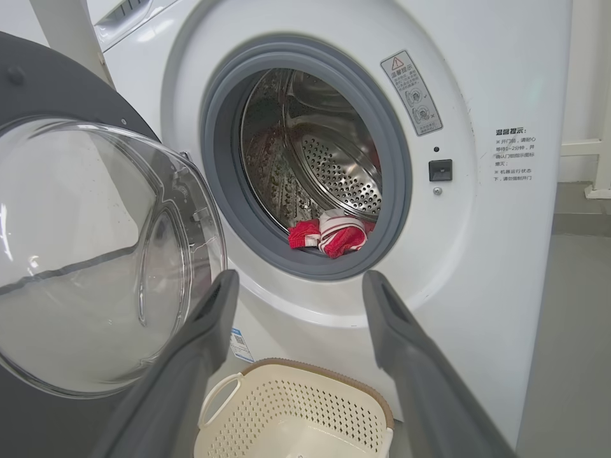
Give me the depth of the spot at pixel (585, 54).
729 mm

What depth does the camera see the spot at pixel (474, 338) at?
352 mm

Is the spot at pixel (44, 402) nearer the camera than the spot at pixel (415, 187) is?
Yes

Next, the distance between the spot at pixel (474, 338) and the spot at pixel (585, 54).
807 mm

